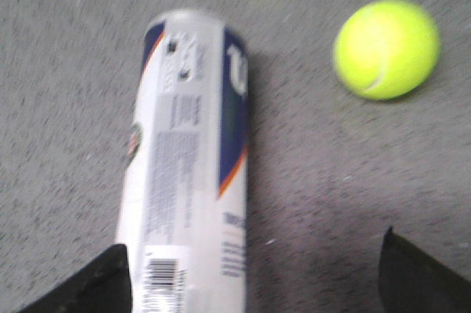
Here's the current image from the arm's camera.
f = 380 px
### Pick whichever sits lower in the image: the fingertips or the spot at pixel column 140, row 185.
The fingertips are lower in the image.

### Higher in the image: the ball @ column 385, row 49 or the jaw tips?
The ball @ column 385, row 49 is higher in the image.

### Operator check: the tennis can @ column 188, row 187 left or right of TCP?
Looks like left.

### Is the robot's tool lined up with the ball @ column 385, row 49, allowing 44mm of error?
no

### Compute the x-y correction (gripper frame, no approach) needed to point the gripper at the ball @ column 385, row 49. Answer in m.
Go 0.083m right and 0.052m up.

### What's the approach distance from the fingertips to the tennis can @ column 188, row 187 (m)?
Approximately 0.094m.

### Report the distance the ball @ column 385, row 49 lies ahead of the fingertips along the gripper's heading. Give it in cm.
About 15.7cm.

